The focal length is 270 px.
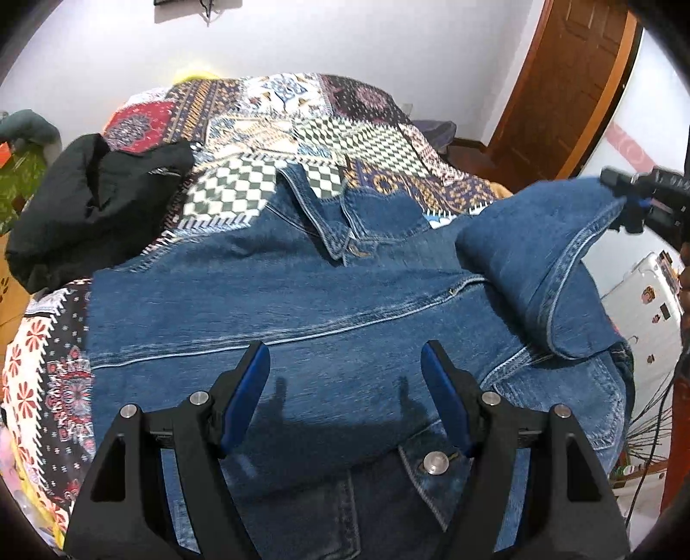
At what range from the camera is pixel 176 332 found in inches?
6.64

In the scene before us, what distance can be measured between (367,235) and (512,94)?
2092mm

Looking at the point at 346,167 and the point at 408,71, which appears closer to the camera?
the point at 346,167

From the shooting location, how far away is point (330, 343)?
190 millimetres

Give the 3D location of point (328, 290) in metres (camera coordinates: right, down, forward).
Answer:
(-0.014, 0.011, 0.222)

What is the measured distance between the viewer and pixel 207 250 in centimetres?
21.9

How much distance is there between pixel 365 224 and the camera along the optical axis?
0.292 metres

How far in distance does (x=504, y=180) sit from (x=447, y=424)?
215.5 cm

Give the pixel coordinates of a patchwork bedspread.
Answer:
[276, 129]

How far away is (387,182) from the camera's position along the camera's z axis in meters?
0.383

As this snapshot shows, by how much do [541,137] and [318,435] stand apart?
208.8 cm

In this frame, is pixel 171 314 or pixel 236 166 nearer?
pixel 171 314

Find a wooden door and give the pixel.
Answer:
[561,91]

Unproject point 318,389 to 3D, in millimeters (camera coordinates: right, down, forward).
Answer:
(-17, 74, 165)

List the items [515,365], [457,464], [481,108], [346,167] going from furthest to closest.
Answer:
[481,108] > [346,167] > [515,365] > [457,464]

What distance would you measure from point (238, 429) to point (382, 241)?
242mm

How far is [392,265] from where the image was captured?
0.261 m

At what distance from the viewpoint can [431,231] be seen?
0.946 ft

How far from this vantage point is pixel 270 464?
0.398 ft

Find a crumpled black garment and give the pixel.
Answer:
(95,203)
